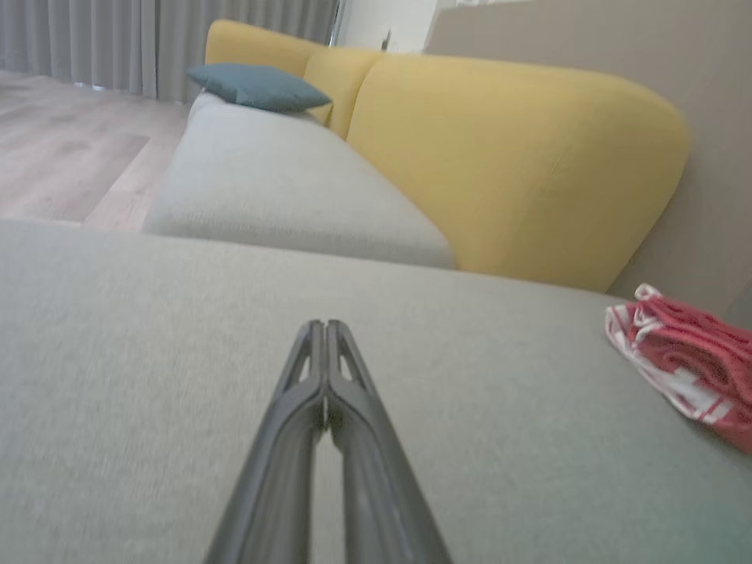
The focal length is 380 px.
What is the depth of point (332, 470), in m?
0.217
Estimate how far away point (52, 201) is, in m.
1.214
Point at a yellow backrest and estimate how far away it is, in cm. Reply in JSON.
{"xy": [511, 156], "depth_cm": 68.0}
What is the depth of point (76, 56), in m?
2.961
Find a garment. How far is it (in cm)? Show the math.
Location: (716, 369)
Opposite edges: (700, 422), (737, 327)
Span in pixels = sqrt((737 - 700)^2 + (422 - 327)^2) = 102 px
Actual span ≈ 8.9 cm
Distance = focal length * actual span / span in pixels = 380 * 8.9 / 102 = 33.2 cm
